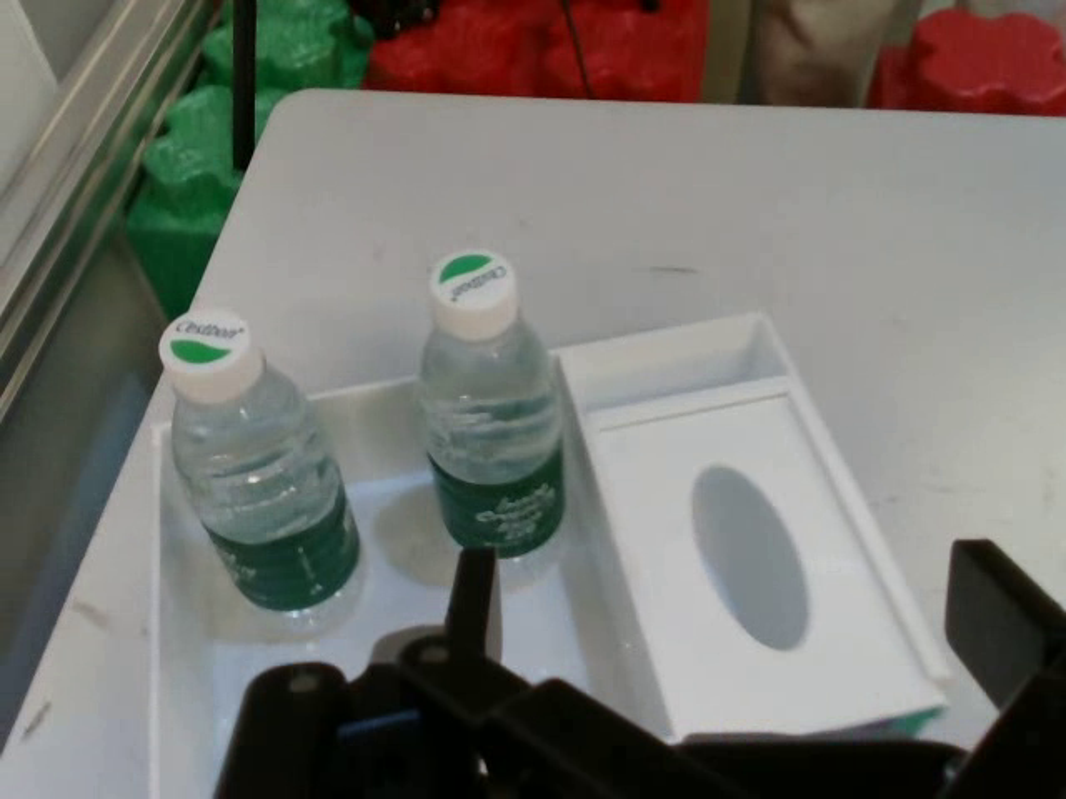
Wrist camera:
Does the bottle at x=487, y=378 stretch wider than 30mm? (Y/N)

Y

